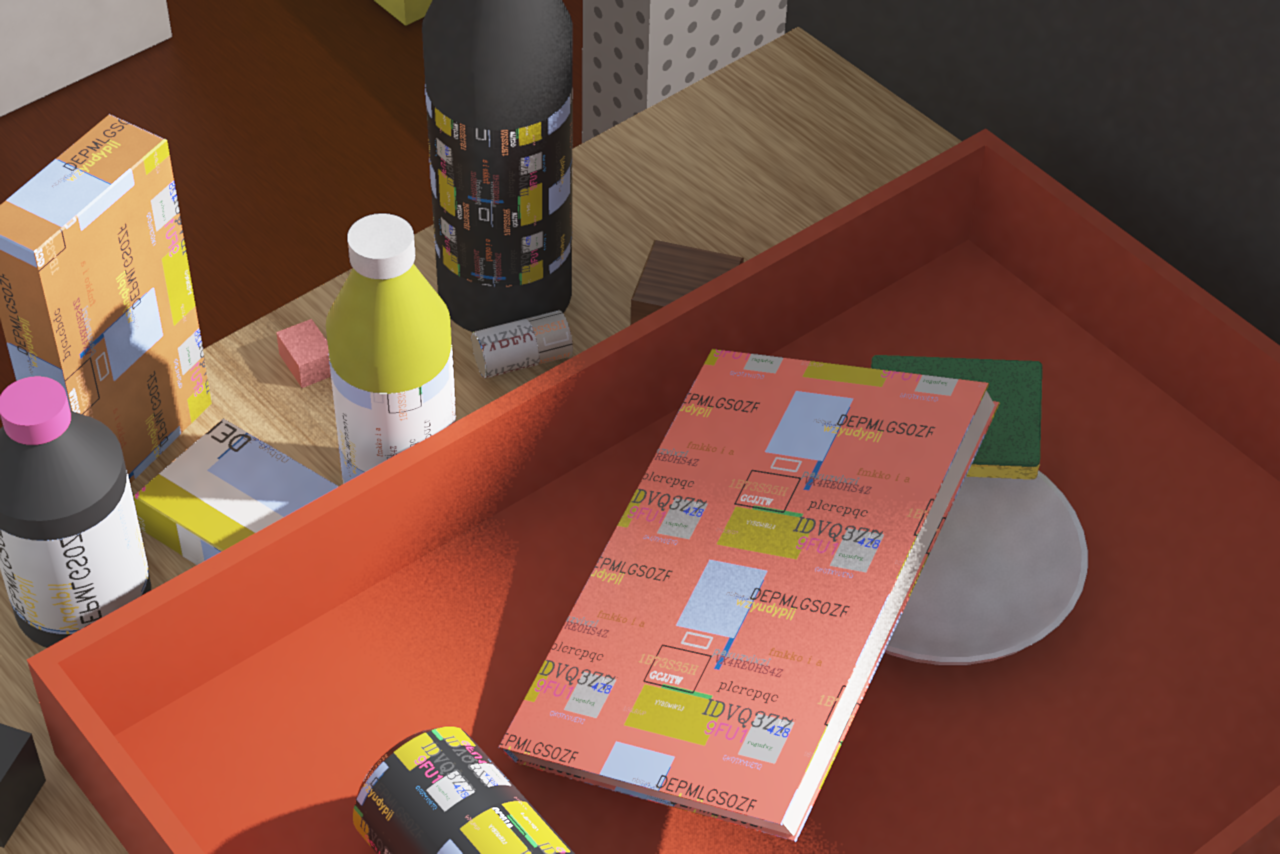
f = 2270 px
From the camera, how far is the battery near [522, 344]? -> I'd estimate 1.23 metres.
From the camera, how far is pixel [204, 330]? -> I'd estimate 2.37 metres.
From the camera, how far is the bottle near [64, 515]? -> I'd estimate 1.04 metres.
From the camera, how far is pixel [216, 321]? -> I'd estimate 2.38 metres.
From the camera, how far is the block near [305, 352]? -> I'd estimate 1.22 metres.
